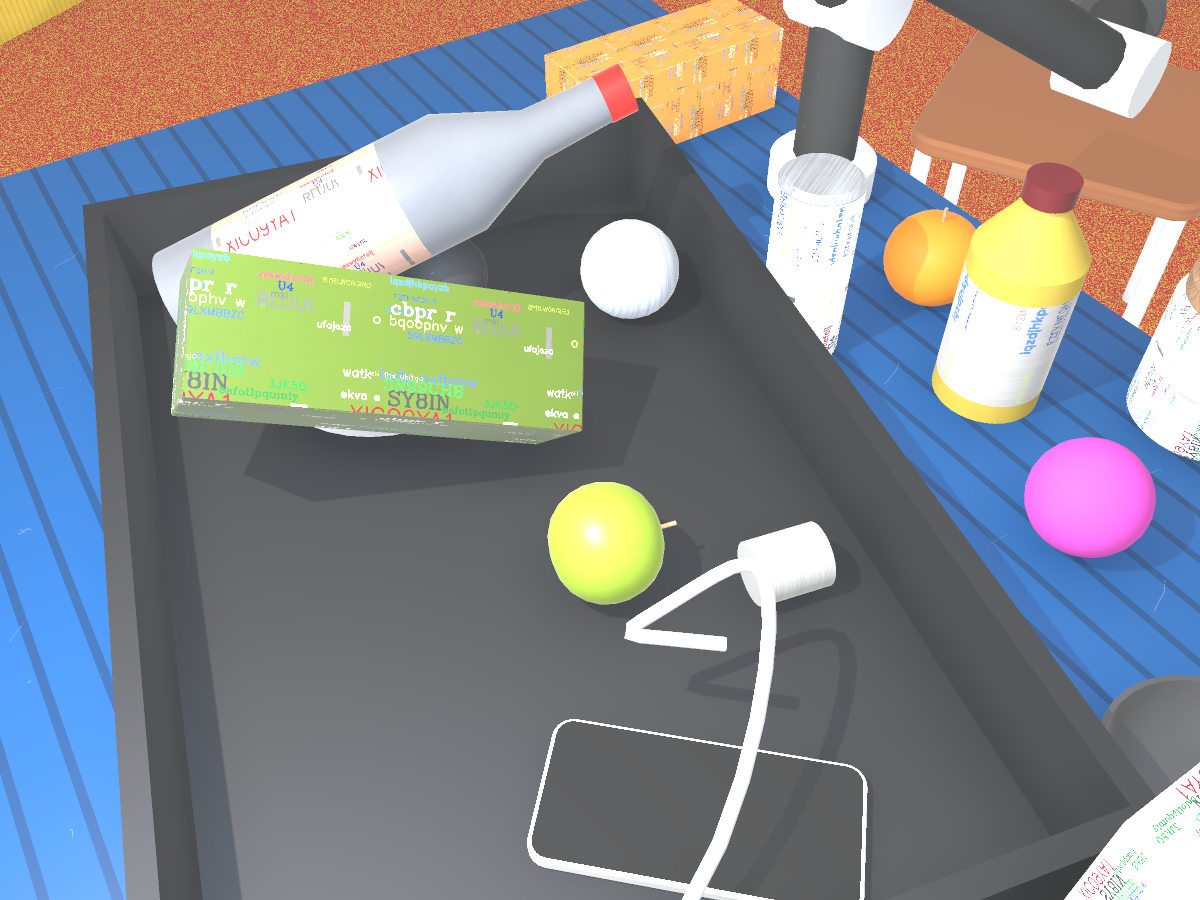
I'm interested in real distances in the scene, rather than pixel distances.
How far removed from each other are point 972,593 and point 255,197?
21.18 inches

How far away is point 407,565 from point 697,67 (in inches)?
19.15

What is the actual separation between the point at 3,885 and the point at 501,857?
0.748 ft

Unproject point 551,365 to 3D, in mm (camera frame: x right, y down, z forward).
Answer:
(-27, -48, 625)

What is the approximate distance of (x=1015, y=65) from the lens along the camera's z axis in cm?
187.1

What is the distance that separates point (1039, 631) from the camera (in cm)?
59.7

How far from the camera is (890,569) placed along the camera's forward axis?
60.6 centimetres

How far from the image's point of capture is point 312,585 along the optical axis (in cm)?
61.8

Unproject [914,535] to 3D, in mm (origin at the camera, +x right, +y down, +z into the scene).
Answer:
(161, 44, 569)

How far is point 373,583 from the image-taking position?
0.619 metres

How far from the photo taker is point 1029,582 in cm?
61.9

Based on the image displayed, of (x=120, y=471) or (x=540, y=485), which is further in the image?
(x=540, y=485)

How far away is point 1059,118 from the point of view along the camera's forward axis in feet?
5.763

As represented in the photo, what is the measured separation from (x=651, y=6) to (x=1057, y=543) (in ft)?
2.348

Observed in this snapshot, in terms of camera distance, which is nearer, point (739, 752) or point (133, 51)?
point (739, 752)

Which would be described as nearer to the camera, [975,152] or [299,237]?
[299,237]

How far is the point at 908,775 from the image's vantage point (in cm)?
53.8

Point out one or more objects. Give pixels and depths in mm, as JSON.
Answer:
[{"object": "phone", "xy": [675, 809], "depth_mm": 519}, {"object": "box", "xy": [685, 65], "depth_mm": 875}]
